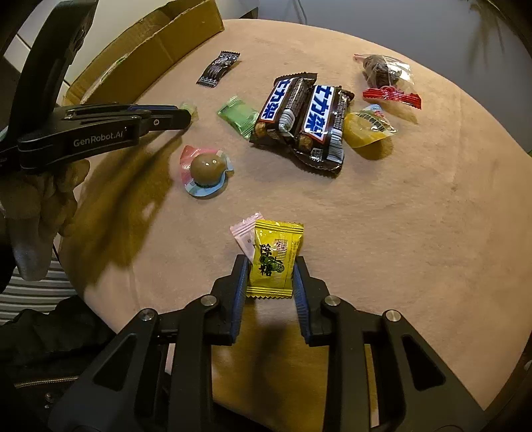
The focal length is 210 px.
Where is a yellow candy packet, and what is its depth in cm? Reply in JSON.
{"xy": [274, 258], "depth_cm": 11.2}
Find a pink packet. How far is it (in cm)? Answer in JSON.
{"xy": [245, 238], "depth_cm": 13.1}
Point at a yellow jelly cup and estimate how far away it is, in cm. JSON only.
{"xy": [366, 131], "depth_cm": 12.6}
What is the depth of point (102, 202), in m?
0.161
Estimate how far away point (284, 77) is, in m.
0.151
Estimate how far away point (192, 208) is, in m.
0.145
